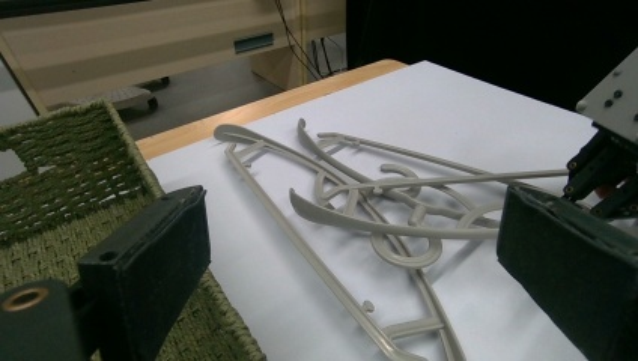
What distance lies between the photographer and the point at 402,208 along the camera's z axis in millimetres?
367

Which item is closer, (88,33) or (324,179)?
(324,179)

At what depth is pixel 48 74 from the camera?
3.690 ft

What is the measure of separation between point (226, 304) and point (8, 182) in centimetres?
29.1

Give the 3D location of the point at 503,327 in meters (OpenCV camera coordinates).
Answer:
(0.149, 0.119, 0.263)

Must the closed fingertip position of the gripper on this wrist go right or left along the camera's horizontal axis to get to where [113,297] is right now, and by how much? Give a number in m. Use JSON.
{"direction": "left", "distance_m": 0.046}

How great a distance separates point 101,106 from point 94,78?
45.26 inches

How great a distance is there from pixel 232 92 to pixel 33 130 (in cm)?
174.7

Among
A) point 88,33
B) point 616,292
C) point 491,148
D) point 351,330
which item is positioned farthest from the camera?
point 88,33

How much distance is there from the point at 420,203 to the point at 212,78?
2048mm

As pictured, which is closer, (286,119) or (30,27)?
(286,119)

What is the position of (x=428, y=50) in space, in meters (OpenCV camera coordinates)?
(0.430, -0.516, 1.292)

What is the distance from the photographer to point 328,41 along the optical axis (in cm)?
193.5

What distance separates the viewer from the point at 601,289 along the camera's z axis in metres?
0.065

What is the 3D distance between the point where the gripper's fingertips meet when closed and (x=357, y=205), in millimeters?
259

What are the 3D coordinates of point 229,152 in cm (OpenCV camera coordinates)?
(-11.6, -3.5, 41.8)

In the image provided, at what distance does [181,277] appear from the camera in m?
0.079

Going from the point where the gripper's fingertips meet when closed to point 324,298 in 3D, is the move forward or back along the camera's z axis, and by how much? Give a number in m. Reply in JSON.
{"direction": "forward", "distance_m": 0.169}

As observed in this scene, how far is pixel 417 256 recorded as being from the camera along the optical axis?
1.040ft

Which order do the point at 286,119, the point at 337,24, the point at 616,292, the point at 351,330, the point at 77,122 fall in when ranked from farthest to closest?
the point at 337,24 → the point at 286,119 → the point at 77,122 → the point at 351,330 → the point at 616,292

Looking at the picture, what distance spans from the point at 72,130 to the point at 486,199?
1.449 feet

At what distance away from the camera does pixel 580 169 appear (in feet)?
0.941

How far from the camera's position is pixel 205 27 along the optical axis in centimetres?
138.2

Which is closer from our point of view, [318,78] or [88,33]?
[88,33]

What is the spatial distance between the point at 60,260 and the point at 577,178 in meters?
0.479

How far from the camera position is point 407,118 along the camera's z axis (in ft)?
1.725

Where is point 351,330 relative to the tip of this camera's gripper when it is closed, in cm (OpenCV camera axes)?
(1.6, 11.3, 14.7)
